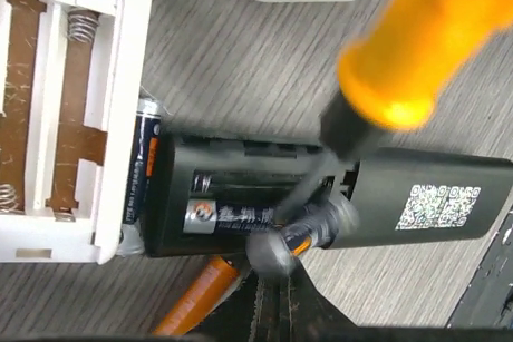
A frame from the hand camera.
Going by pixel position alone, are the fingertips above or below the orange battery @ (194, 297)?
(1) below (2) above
2
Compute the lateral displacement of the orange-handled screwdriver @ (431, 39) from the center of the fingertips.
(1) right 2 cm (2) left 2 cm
1
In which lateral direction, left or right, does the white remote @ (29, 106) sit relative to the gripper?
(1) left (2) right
1
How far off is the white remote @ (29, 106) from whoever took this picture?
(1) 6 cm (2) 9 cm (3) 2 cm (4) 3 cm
2
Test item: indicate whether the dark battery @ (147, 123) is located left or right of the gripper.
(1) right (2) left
2
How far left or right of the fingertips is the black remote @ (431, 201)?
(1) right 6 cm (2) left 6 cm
1
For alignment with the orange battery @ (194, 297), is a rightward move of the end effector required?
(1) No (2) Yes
1
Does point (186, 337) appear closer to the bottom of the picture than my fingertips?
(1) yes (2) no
1
